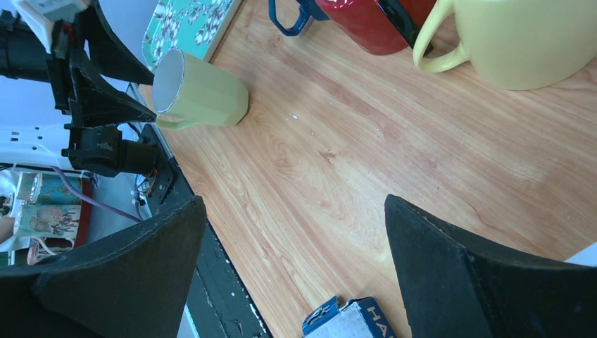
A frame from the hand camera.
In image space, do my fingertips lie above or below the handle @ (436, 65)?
below
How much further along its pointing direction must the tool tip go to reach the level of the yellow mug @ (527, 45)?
82 millimeters
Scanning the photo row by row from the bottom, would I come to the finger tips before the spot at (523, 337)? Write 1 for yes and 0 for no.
0
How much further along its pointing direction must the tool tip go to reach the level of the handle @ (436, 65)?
145 millimeters
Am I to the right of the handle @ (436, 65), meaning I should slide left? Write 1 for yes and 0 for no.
0
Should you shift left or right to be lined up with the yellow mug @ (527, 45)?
right
